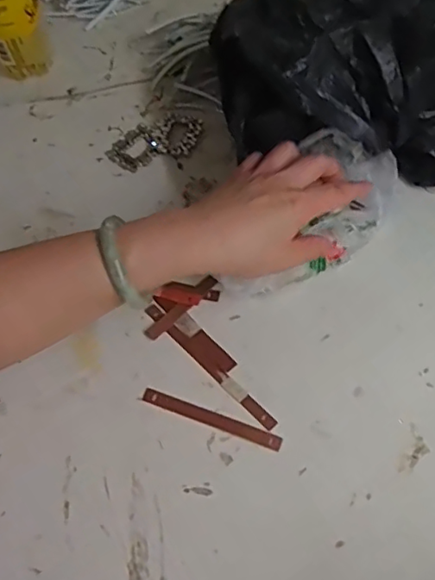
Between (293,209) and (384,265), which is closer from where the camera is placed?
(293,209)

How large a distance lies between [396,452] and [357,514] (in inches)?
2.04

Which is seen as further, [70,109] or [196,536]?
[70,109]

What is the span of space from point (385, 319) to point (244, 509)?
0.598 feet

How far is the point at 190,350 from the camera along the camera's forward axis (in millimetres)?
481

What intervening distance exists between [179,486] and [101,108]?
39.3cm

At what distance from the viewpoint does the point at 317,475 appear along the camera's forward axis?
0.431 meters

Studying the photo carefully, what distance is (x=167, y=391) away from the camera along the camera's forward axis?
464mm

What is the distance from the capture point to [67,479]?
43.8 cm

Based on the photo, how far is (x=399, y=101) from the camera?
0.465 metres

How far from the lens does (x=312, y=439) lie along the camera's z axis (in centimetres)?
44.2

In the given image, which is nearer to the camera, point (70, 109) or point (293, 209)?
point (293, 209)

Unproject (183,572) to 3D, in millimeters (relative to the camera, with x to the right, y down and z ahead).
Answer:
(-22, 184, 407)

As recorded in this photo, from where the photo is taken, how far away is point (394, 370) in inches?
18.20

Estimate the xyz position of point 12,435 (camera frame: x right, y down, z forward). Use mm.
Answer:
(-154, 108, 455)

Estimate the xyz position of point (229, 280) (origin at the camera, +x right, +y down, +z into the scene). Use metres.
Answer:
(0.009, -0.008, 0.464)

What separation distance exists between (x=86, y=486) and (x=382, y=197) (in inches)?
12.38

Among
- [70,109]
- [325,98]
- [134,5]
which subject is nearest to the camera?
[325,98]

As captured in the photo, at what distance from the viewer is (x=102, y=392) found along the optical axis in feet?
1.534

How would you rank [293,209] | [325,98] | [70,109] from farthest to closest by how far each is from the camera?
[70,109] > [325,98] > [293,209]

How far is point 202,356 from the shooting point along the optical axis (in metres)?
0.477

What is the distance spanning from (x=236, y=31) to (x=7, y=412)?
1.167 feet

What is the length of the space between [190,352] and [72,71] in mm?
366
